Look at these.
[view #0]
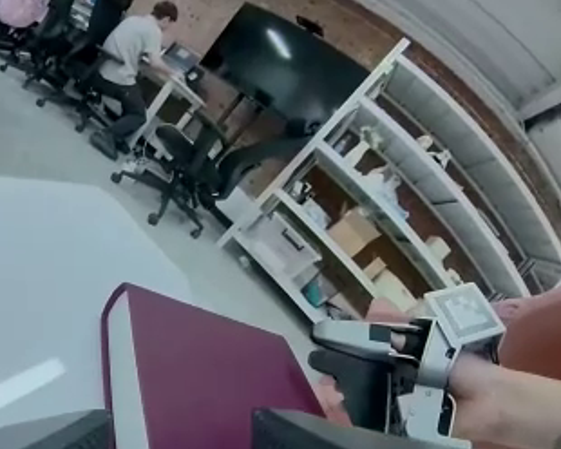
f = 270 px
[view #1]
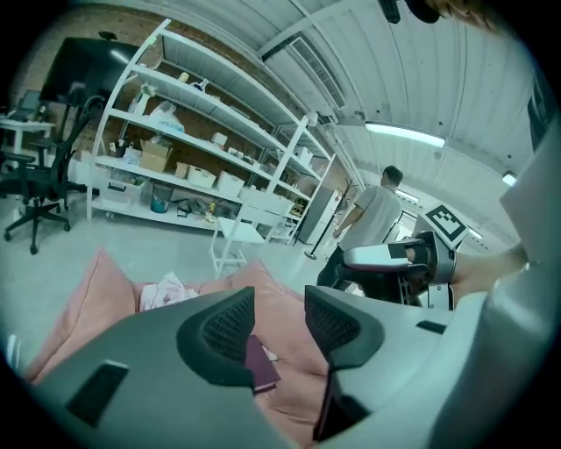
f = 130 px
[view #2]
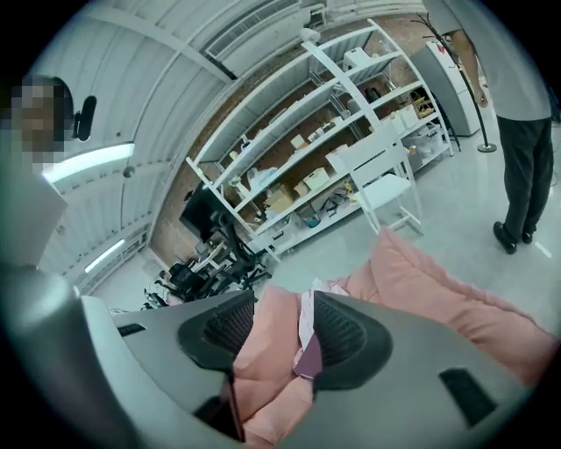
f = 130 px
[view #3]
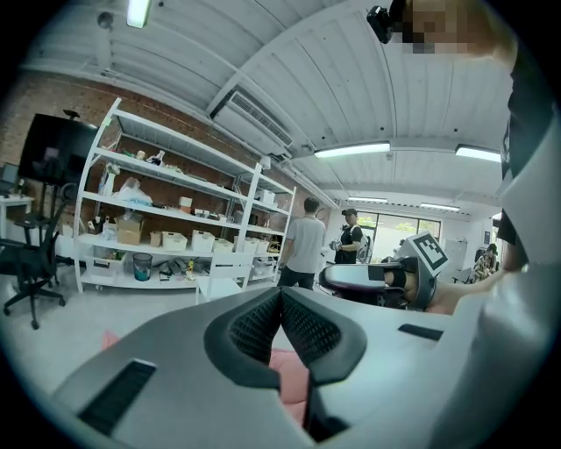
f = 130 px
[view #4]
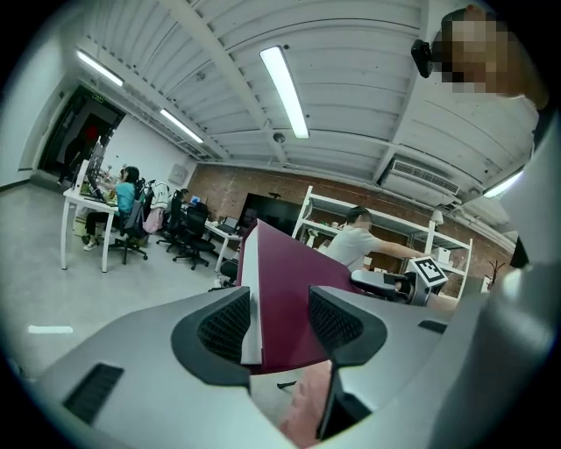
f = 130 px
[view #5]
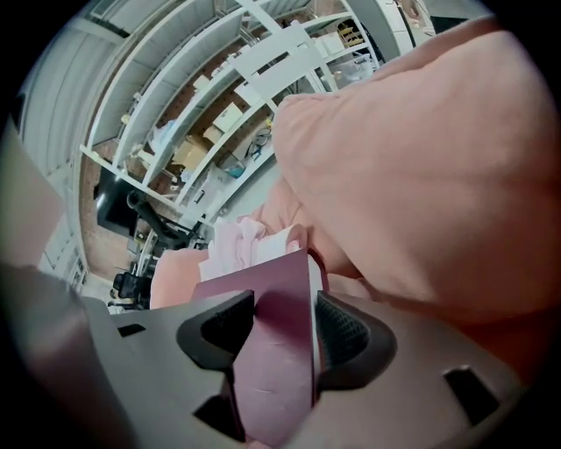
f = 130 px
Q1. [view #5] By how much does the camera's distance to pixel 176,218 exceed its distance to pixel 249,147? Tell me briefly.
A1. Close to 0.43 m.

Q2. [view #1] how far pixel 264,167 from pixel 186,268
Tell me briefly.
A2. roughly 1.52 m

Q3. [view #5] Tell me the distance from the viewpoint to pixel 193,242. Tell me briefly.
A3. It's roughly 1.88 m from the lens.

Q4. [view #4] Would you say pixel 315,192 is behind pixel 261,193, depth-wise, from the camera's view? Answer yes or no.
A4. No.

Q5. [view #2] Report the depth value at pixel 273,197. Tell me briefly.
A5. It's roughly 1.62 m from the lens.

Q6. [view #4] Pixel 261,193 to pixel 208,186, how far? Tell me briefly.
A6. roughly 2.05 m

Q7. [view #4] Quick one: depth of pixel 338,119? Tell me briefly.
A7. About 1.60 m from the camera.

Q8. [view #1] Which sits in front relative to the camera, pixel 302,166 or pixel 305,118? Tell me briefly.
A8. Going with pixel 305,118.

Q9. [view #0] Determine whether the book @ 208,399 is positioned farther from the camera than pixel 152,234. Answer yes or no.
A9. No.

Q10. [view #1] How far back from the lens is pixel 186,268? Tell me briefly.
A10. Pixel 186,268 sits about 1.04 m away.

